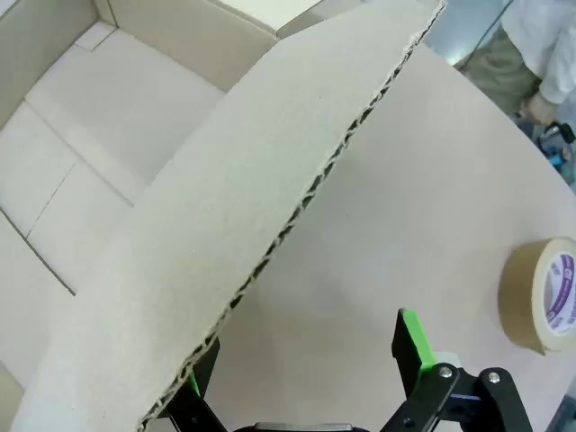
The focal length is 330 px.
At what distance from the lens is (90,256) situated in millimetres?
258

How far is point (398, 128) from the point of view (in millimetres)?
275

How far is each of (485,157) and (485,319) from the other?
0.153 metres

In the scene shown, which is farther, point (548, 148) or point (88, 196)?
point (548, 148)

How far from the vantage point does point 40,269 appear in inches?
9.96

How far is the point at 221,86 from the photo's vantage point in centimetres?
27.8

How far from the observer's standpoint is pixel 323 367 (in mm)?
243

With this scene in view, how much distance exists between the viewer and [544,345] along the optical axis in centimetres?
20.2

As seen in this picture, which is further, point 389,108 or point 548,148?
point 548,148

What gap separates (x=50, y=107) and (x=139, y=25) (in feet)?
0.436

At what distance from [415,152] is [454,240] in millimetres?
85

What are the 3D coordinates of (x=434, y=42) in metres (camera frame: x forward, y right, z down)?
(1.260, 0.724, -0.861)

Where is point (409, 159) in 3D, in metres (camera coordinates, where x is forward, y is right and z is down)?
(0.270, 0.113, -0.058)

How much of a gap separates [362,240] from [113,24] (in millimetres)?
358

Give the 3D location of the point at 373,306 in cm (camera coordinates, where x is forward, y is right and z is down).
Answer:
(25.0, 7.5, 6.4)

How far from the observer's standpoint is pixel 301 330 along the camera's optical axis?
0.813 ft

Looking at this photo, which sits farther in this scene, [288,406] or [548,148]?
[548,148]

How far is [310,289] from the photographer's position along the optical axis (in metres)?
0.253

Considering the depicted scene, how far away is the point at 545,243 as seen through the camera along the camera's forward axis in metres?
0.223

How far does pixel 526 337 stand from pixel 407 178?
18.2cm

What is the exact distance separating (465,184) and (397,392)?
193 millimetres
